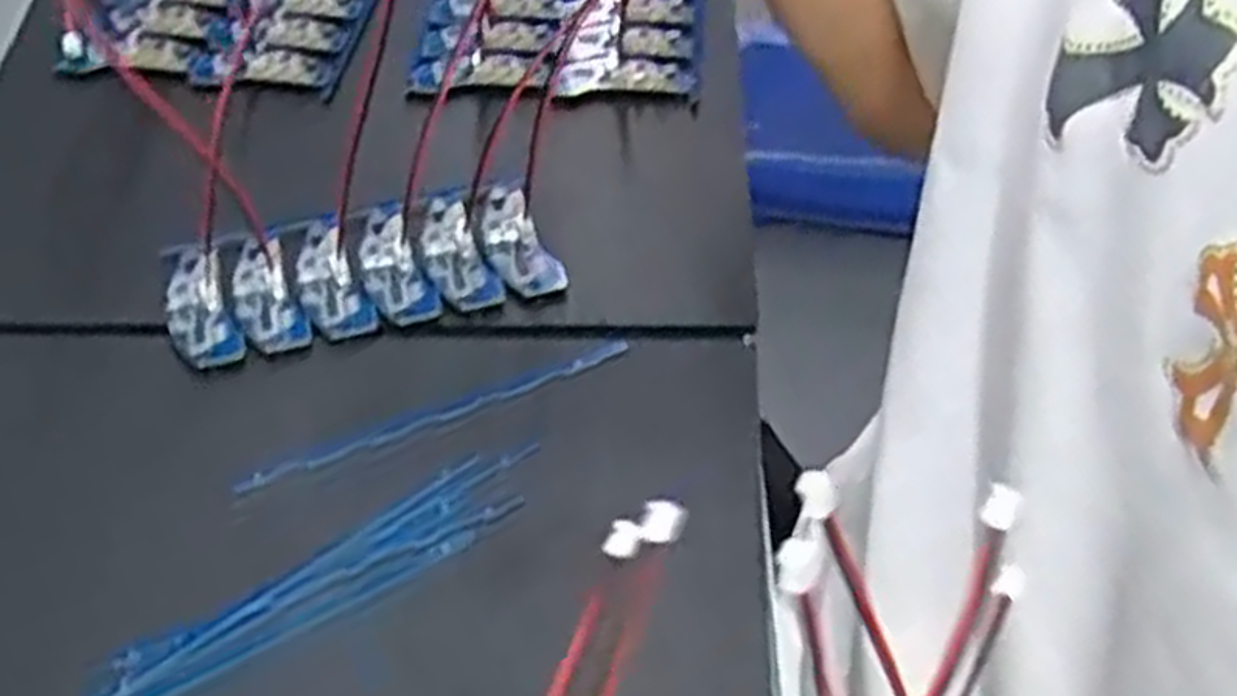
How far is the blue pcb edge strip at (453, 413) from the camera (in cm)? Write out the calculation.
Opposite edges: (232, 489), (629, 344)
Real span ≈ 16.3 cm
Span in pixels = √((629 − 232)² + (489 − 344)²) = 423 px
Focal length ≈ 1200 px
Depth = focal length × real span ÷ span in pixels = 1200 × 16.3 ÷ 423 = 46.2 cm
